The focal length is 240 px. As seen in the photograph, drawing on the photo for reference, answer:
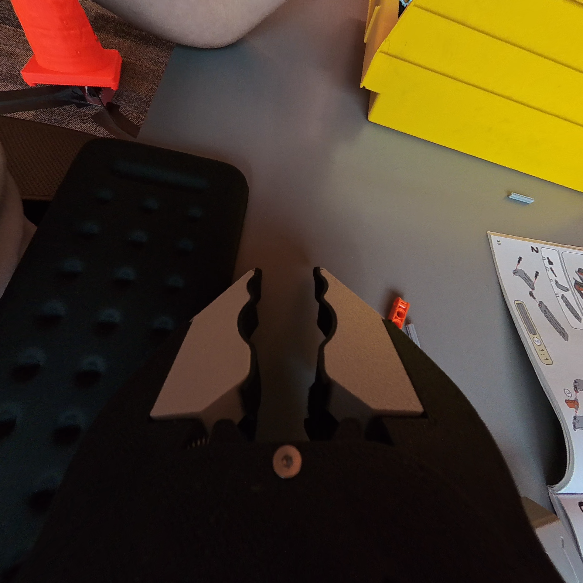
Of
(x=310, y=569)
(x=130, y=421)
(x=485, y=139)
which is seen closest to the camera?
(x=310, y=569)

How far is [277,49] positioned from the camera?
228 mm

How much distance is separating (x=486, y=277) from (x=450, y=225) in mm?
49

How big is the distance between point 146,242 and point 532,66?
0.265 metres

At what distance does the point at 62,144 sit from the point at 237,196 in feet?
0.808

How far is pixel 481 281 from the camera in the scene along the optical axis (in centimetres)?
18.9

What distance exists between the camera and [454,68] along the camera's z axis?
0.554 feet

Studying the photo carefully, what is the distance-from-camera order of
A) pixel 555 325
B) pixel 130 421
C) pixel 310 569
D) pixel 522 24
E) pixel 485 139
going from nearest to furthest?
pixel 310 569, pixel 130 421, pixel 522 24, pixel 555 325, pixel 485 139

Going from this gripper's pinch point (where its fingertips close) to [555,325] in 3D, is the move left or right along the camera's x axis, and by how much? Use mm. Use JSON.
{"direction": "right", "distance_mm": 197}

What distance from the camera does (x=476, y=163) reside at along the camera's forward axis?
23.2 centimetres

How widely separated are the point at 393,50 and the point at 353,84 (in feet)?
0.249

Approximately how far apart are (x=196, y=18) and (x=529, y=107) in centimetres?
25.6

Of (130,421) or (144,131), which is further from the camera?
(144,131)

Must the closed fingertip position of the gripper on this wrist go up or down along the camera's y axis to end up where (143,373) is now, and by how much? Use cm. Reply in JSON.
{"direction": "down", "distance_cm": 3.8}

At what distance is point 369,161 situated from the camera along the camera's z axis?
0.206 meters

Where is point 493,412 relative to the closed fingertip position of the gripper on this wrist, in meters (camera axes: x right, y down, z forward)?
(0.132, 0.091, 0.005)

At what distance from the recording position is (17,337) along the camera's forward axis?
0.347ft

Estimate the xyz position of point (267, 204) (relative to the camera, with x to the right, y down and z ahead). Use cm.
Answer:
(-1.7, -6.2, 17.4)

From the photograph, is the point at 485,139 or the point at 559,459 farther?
the point at 485,139

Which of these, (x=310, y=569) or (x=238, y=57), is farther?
(x=238, y=57)

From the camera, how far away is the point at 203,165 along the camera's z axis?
0.498 feet

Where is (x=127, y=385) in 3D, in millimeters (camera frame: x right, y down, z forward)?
(-47, 27, 70)

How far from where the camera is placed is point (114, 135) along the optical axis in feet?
3.044

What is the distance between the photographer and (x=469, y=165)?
22.9 cm

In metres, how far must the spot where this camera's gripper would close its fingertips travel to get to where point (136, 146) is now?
0.118

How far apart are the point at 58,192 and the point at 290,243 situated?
0.427ft

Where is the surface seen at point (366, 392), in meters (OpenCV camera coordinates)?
(0.021, 0.028, 0.068)
